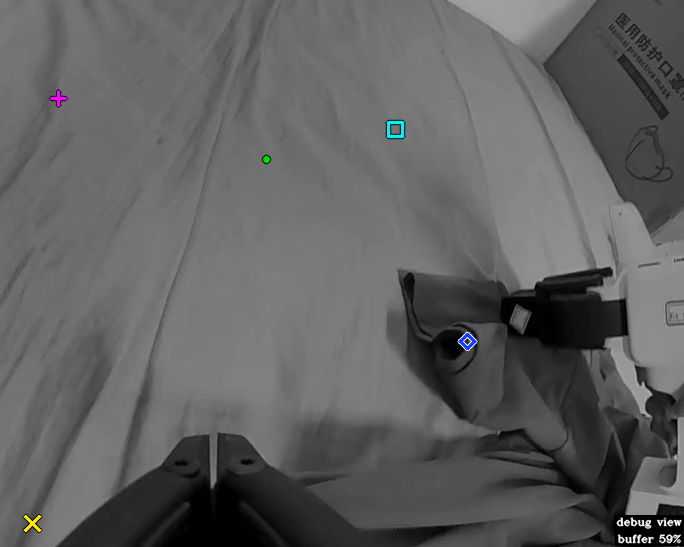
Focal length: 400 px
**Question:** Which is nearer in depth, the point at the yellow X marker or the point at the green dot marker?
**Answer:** point at the yellow X marker

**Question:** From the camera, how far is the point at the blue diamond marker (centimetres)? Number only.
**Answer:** 26.1

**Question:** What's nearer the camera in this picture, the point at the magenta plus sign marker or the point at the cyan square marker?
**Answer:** point at the magenta plus sign marker

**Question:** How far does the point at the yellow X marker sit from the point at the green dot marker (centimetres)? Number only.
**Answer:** 25.9

